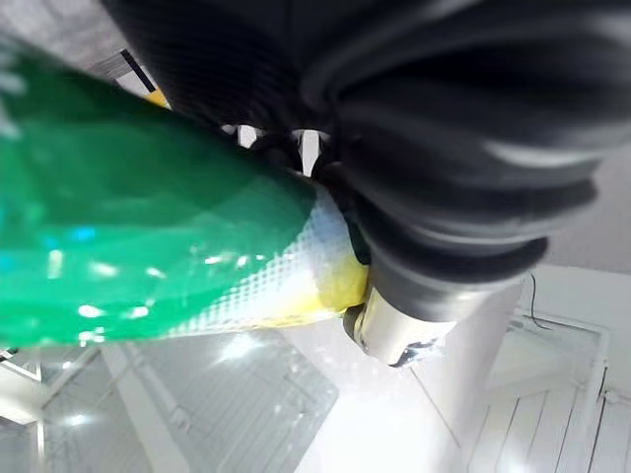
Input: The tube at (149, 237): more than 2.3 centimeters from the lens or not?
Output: yes
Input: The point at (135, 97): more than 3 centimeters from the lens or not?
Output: yes
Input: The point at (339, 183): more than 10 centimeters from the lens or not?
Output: no
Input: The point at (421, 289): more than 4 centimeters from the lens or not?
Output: yes
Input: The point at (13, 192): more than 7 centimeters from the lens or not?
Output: no
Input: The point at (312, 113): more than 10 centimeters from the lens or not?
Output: no
